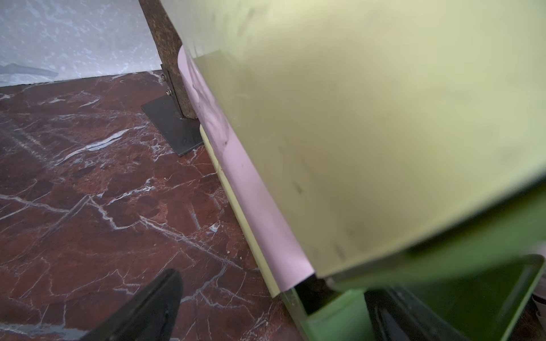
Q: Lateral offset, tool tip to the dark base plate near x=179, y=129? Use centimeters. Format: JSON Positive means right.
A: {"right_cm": -15.0}
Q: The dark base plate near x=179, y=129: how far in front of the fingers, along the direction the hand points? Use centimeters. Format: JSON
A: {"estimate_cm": 24.2}
